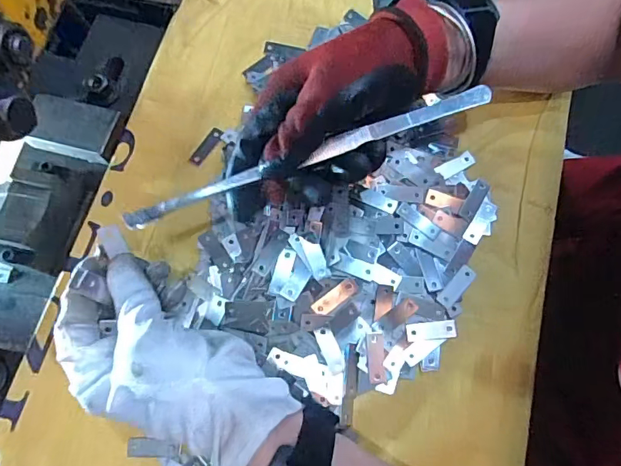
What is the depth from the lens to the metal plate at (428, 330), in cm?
32.1
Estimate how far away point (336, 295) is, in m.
0.321
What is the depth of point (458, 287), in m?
0.328
